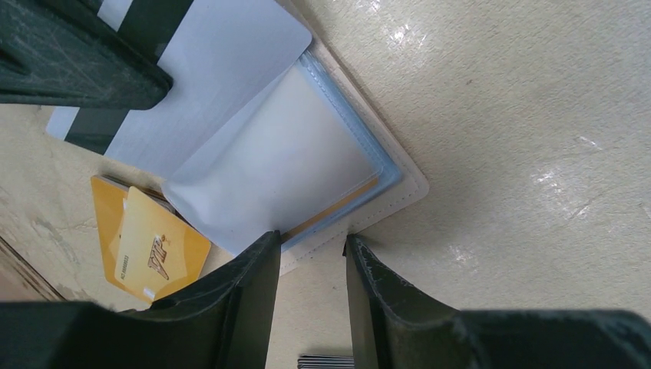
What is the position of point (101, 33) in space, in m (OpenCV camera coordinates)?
(-0.066, -0.044, 0.094)

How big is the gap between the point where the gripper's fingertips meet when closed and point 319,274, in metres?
0.028

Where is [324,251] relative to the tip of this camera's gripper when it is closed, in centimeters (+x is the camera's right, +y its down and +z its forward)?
(0.5, 0.7, 1.1)

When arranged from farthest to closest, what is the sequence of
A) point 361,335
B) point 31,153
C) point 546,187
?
1. point 31,153
2. point 546,187
3. point 361,335

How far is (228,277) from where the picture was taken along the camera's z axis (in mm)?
91

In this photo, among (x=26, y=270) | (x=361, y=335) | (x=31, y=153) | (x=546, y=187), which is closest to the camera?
(x=361, y=335)

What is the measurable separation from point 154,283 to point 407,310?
0.186 meters

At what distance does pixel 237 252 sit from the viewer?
0.531 ft

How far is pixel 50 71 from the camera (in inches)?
3.71

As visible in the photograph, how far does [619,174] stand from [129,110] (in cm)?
16.5

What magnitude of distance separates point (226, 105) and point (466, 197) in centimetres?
9.7

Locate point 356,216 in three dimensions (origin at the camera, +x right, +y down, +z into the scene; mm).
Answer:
(11, 13, 143)

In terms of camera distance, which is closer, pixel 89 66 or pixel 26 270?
pixel 89 66

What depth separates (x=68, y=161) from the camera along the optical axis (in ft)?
0.654

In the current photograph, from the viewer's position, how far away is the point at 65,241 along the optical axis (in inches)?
9.42

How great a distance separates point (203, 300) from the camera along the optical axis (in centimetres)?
7.4

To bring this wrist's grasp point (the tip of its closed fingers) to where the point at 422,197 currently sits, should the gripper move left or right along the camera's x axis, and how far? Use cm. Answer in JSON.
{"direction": "right", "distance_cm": 4.5}

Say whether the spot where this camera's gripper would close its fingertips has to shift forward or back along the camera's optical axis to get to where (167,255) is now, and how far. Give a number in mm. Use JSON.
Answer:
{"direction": "forward", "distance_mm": 38}

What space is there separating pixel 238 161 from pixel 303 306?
0.090m

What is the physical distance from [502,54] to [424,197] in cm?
5.6

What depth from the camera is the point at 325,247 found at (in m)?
0.159

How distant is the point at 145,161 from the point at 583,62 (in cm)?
15.5

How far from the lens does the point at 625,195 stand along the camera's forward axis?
0.352ft

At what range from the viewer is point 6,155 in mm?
219

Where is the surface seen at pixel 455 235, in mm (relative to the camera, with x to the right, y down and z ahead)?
(51, 20, 133)

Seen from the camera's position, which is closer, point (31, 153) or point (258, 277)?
point (258, 277)

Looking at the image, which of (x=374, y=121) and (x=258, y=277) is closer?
(x=258, y=277)
